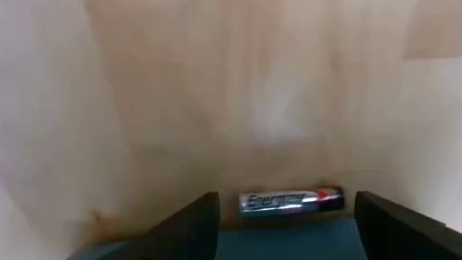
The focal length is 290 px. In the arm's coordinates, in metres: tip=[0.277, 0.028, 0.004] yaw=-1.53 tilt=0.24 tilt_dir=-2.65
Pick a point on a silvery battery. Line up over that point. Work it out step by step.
Silvery battery: at (288, 202)
Where the gripper would land: (284, 181)
Gap right in the picture ≈ 0.001 m
Gap up in the picture ≈ -0.007 m
Picture right, in the arm's axes = (cos(yaw), sin(yaw)) = (cos(-1.53), sin(-1.53)) = (0.041, -0.999)
Picture up, in the arm's axes = (-sin(yaw), cos(yaw)) = (0.999, 0.041)
Move = gap right × picture right + gap up × picture up = 0.001 × (0.041, -0.999) + (-0.007) × (0.999, 0.041) = (-0.007, -0.001) m
Target = tip + move = (0.277, 0.028) + (-0.007, -0.001) = (0.270, 0.027) m
Length of the move = √((-0.007)² + (-0.001)²) = 0.007 m
Lined up already (within 0.02 m)? 0.007 < 0.02, so yes
